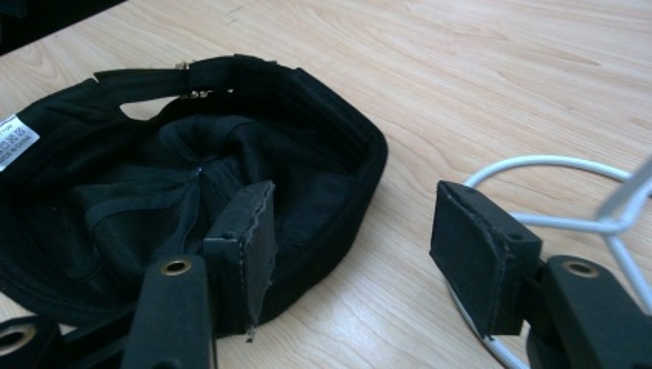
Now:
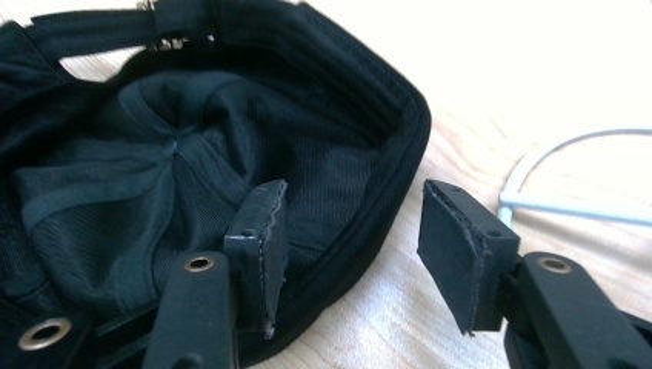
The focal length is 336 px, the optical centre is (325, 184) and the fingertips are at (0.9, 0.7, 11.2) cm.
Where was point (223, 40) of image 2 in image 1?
[239, 93]
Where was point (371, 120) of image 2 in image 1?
[347, 152]
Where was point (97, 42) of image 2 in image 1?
[147, 92]
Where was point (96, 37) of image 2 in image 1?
[146, 89]
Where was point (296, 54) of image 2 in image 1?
[293, 104]
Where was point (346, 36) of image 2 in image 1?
[330, 92]
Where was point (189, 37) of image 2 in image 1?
[214, 90]
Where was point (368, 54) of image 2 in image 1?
[344, 105]
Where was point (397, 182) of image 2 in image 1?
[360, 194]
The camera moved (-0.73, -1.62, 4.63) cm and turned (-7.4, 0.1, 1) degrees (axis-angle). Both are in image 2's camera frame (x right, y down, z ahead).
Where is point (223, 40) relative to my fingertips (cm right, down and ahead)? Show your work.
Match in image 1: (239, 93)
Lens distortion: small
Corrected for the turn = (239, 93) rotated by (7.4, -0.1, -1) degrees = (232, 46)
Shift in x = 232 - 223 = 9 px, too small to triangulate
Estimated depth ~ 16.4 cm
Right of the camera = (x - centre x) * depth / focal length = (223 - 325) * 16.4 / 336 = -5.0 cm
Down from the camera = (y - centre y) * depth / focal length = (40 - 184) * 16.4 / 336 = -7.0 cm
From the fingertips = (right, down, depth) - fingertips = (-5.0, -7.0, 16.4) - (0.9, 0.7, 11.2) = (-5.9, -7.7, 5.2) cm
Is that point where the fingertips would close? no
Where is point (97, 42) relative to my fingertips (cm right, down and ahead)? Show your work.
Match in image 1: (147, 92)
Lens distortion: small
Corrected for the turn = (147, 92) rotated by (7.4, -0.1, -1) degrees = (136, 47)
Shift in x = 136 - 97 = 39 px
Pixels from centre = 136 - 325 = -189 px
Depth = (focal length * move right - pixels from centre * move ahead) / shift = (336 * (-0.73) - (-189) * 4.63) / 39 = (-245.28 - (-875.07)) / 39 = 629.79 / 39 = 16.1 cm
Right of the camera = (x - centre x) * depth / focal length = (97 - 325) * 16.1 / 336 = -10.9 cm
Down from the camera = (y - centre y) * depth / focal length = (42 - 184) * 16.1 / 336 = -6.8 cm
From the fingertips = (right, down, depth) - fingertips = (-10.9, -6.8, 16.1) - (0.9, 0.7, 11.2) = (-11.8, -7.5, 4.9) cm
Is that point where the fingertips would close? no
